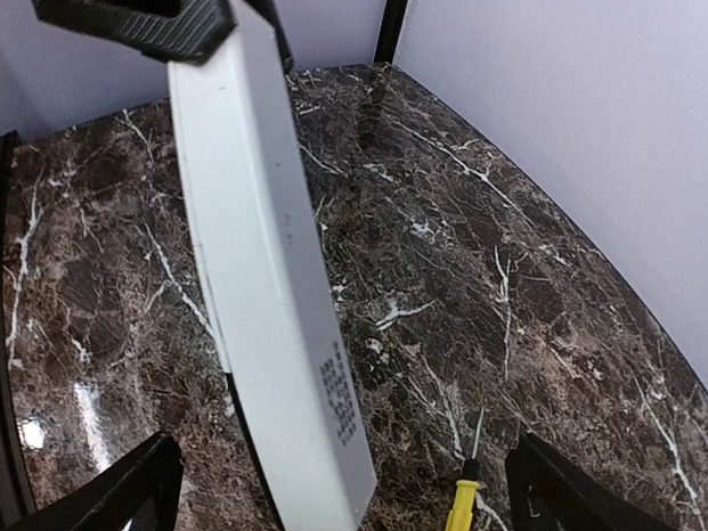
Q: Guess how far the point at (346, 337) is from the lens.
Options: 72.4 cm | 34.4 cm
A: 34.4 cm
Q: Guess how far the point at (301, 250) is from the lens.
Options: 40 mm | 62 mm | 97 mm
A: 97 mm
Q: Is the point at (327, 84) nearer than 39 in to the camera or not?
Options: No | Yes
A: Yes
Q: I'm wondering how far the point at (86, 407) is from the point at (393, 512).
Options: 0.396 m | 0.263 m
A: 0.263 m
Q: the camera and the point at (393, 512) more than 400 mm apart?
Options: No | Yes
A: No
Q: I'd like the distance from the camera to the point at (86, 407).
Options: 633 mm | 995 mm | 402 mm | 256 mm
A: 256 mm
